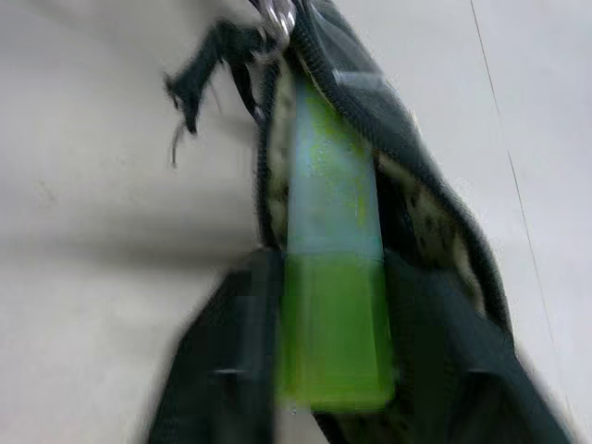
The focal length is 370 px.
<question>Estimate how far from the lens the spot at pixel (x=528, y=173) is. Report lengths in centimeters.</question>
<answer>27.4 centimeters</answer>
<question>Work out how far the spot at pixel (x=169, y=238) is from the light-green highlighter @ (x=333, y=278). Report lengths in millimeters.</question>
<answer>80 millimeters</answer>
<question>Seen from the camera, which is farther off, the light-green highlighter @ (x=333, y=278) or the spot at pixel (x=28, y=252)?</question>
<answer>The spot at pixel (x=28, y=252)</answer>
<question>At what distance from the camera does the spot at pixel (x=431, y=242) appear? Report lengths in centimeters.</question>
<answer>10.5 centimeters</answer>
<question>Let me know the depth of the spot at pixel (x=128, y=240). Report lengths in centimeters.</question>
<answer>13.7 centimeters</answer>
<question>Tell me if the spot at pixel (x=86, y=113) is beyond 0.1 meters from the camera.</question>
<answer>Yes</answer>
